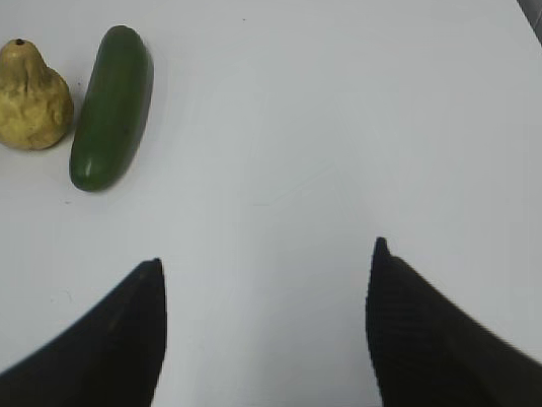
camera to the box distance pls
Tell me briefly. I don't see any box in this image.
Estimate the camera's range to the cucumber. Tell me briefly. 39.9 centimetres or so.
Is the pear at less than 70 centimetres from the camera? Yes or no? yes
